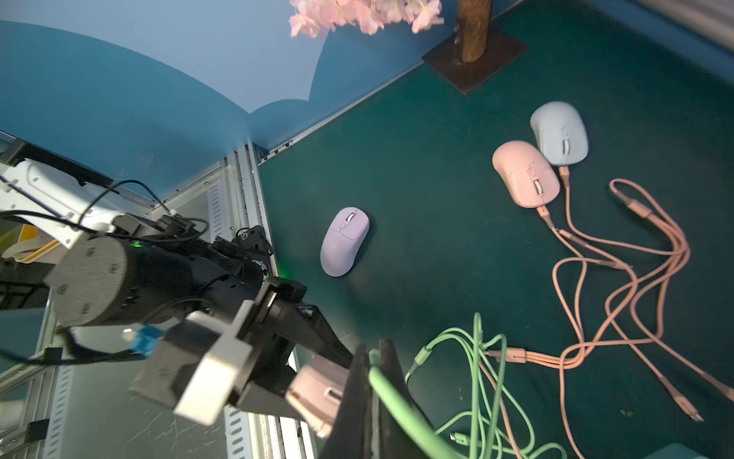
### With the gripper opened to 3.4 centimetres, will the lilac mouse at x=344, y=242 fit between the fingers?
no

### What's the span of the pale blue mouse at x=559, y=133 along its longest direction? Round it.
10 centimetres

